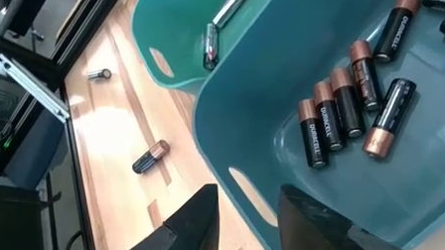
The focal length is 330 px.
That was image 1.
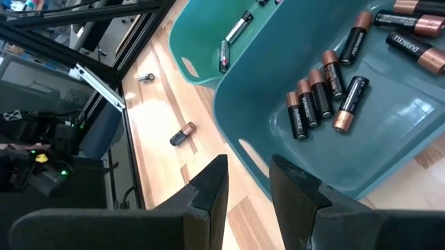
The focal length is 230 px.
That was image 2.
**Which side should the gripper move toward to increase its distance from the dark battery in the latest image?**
left

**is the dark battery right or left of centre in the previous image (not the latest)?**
right

